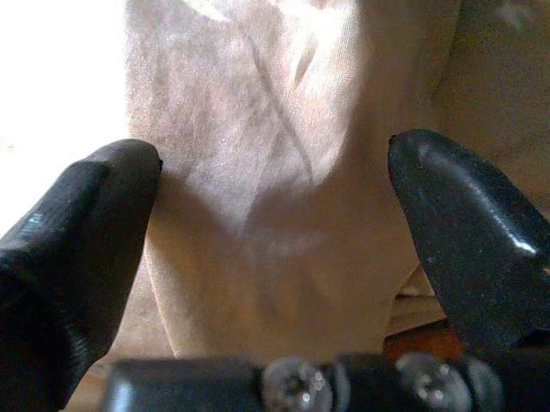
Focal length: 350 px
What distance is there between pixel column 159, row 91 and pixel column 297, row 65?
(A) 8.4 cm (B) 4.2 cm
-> (B)
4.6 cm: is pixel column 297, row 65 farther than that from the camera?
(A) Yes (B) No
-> (A)
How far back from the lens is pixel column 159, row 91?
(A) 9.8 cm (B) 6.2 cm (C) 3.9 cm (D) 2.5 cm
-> (A)
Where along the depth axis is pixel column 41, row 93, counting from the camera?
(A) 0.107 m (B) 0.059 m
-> (A)
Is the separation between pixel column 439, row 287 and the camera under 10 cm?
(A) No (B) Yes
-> (B)
